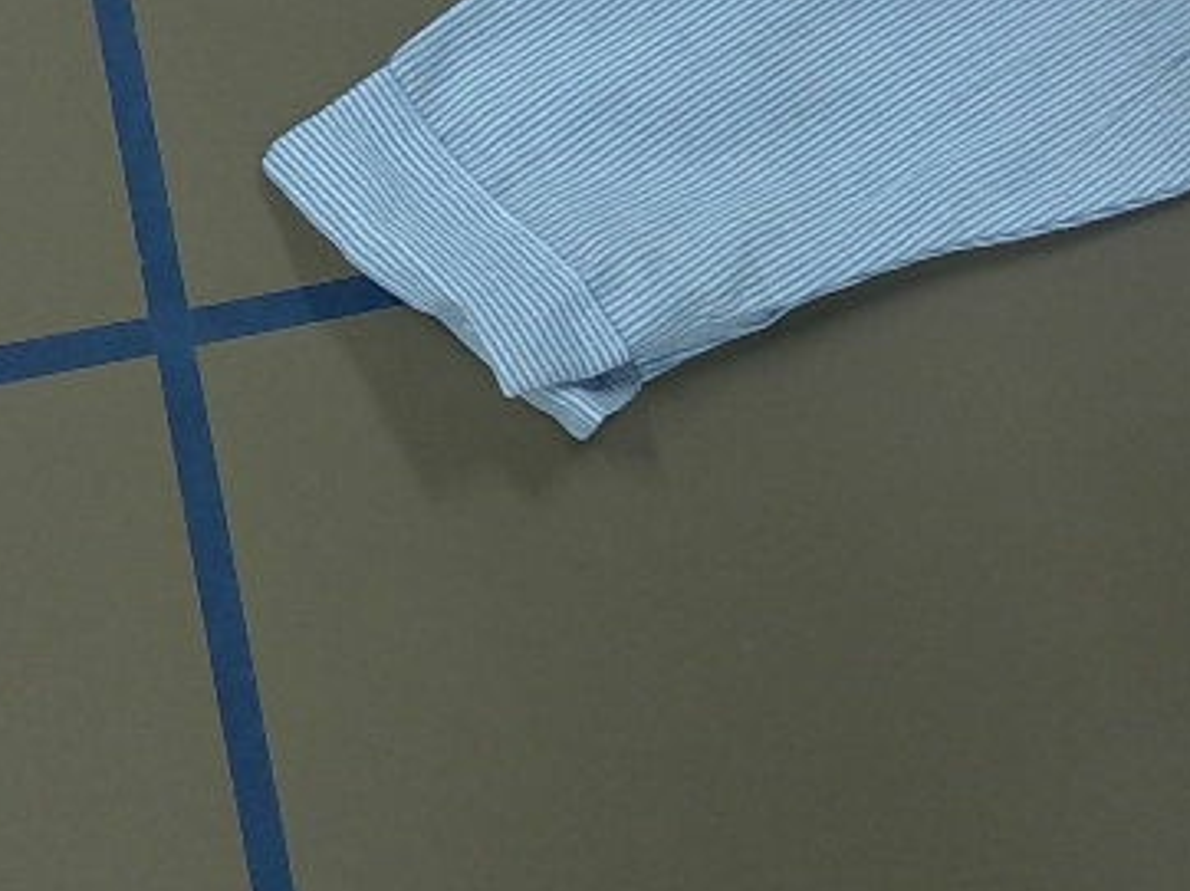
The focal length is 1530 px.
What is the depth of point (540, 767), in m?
0.386
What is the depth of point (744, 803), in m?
0.391
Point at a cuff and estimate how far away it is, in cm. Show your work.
Position in the image: (376, 182)
Endpoints: (319, 113), (602, 420)
Apparent size = sqrt((602 - 319)^2 + (420 - 113)^2) = 418 px
Actual size: about 11.2 cm
Distance from the camera = focal length * actual size / apparent size = 1530 * 11.2 / 418 = 41.0 cm
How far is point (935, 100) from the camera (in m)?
0.440
